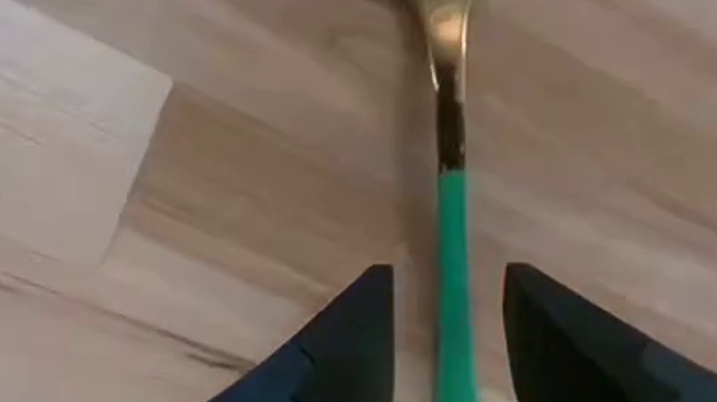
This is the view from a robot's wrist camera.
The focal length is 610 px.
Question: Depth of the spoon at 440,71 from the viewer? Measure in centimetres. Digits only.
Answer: 10.7

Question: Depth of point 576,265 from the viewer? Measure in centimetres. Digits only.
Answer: 12.5

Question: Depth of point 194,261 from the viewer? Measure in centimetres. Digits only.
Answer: 13.0

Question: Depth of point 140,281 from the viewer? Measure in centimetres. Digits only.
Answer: 13.3

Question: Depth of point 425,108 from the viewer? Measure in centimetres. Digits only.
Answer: 11.4

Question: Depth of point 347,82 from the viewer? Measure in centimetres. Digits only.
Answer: 11.3

